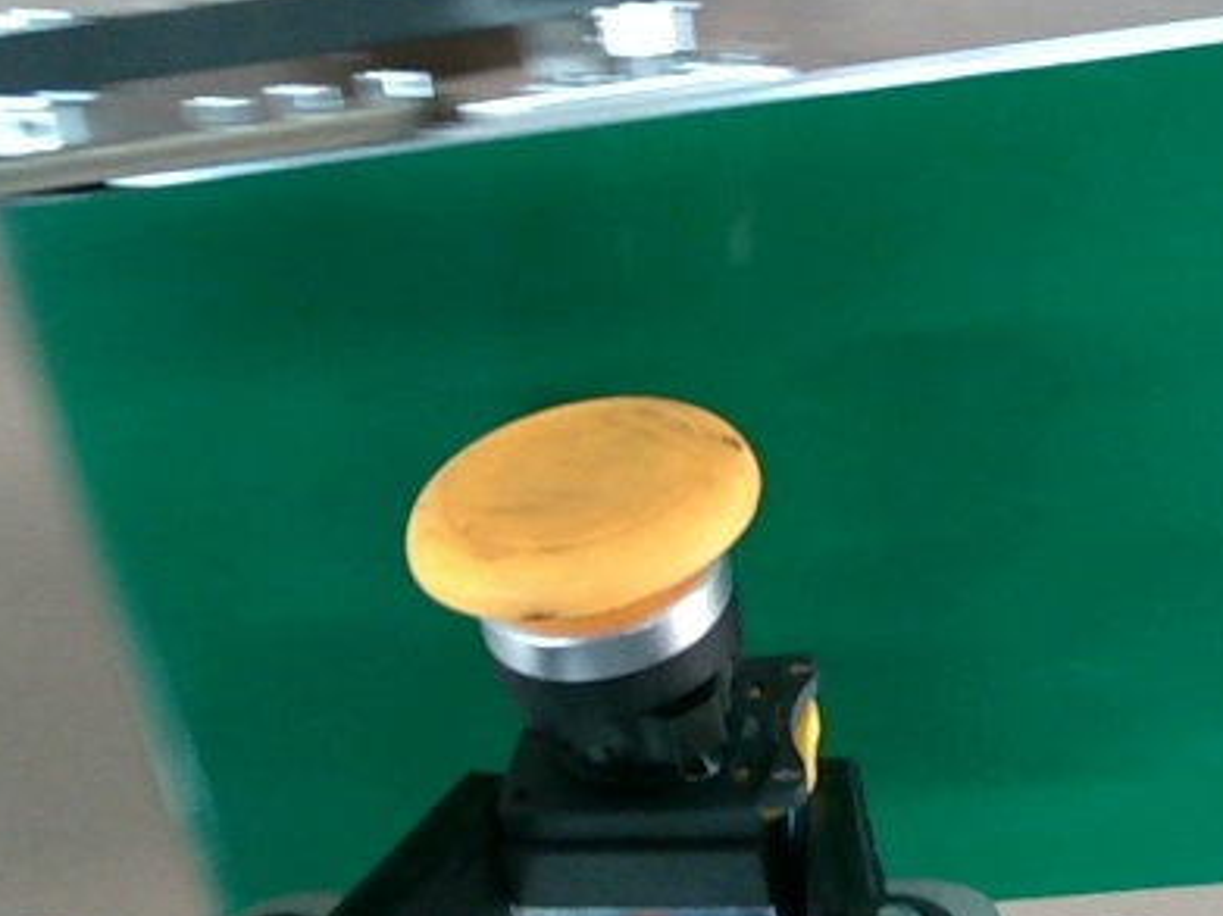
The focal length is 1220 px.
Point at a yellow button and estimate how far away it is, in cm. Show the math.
Position in the image: (583, 514)
Endpoints: (411, 517), (752, 517)
Size in pixels = 752 - 411 = 341 px
True size ≈ 3.6 cm
Depth = focal length · true size / size in pixels = 1220 · 3.6 / 341 = 12.9 cm
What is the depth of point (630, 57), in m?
0.210
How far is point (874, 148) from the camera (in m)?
0.181
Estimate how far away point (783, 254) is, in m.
0.186
